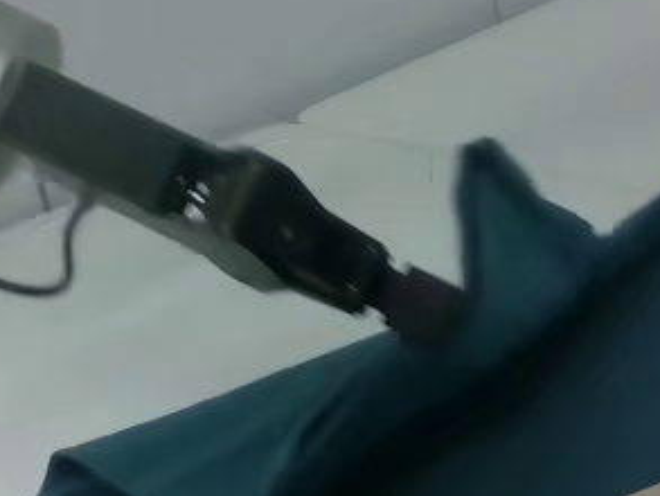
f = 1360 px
What distance separates the spot at (x=593, y=120) from the camera (cm)? A rough figure will do.
79 centimetres
Determine whether the spot at (x=415, y=5) or the spot at (x=39, y=490) is closer to the camera.
the spot at (x=39, y=490)
Give me the direct distance from the spot at (x=593, y=120) to the spot at (x=381, y=111). (in cm) A rough figure will do.
17 centimetres
